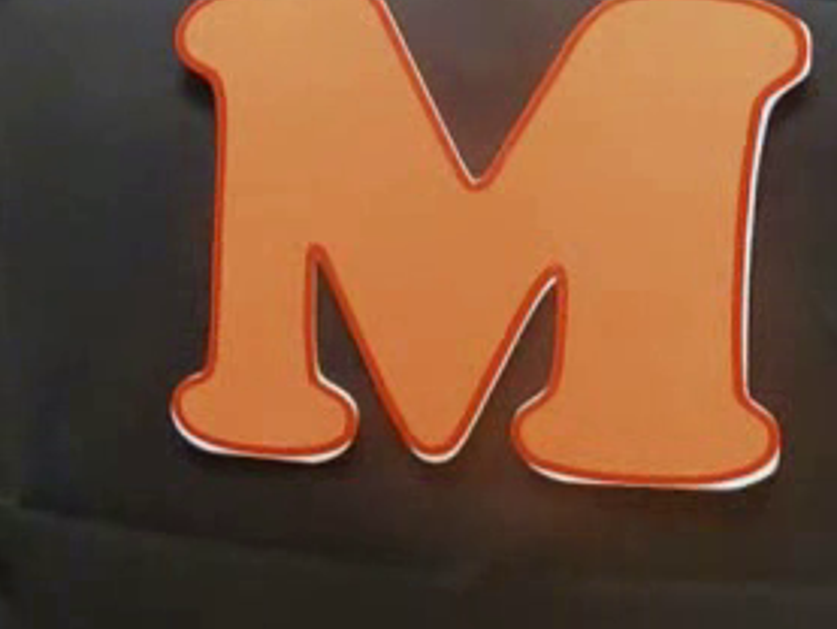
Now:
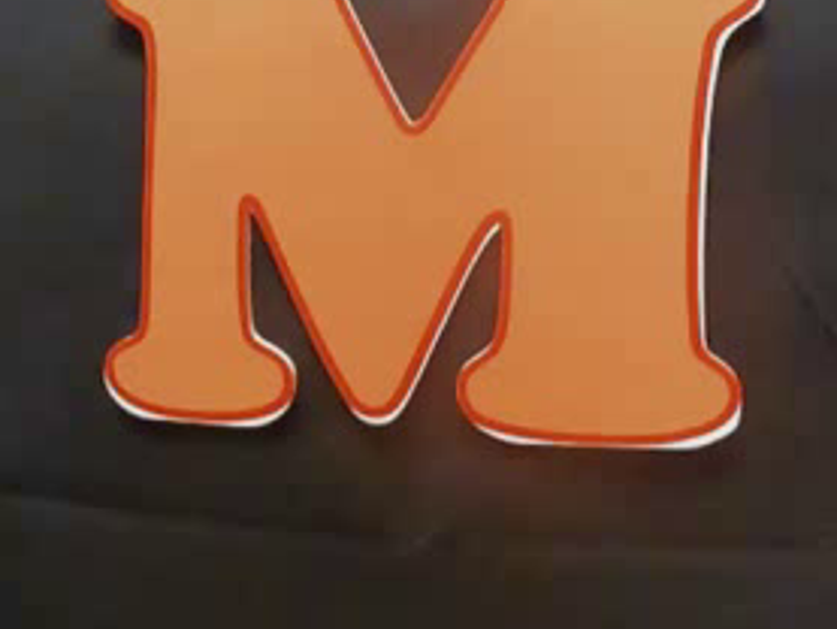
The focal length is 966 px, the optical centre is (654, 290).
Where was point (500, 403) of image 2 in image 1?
[552, 445]
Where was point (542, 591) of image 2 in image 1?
[585, 619]
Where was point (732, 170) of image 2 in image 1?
[776, 228]
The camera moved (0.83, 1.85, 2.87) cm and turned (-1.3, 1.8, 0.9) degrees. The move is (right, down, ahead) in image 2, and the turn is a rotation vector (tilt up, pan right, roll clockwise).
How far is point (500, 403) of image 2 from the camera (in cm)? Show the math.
Match in image 1: (552, 445)
Lens distortion: too large to triangulate
Estimated depth ≈ 49.3 cm
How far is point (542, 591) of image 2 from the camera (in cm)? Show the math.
Match in image 1: (585, 619)
Lens distortion: too large to triangulate
Estimated depth ≈ 52.3 cm
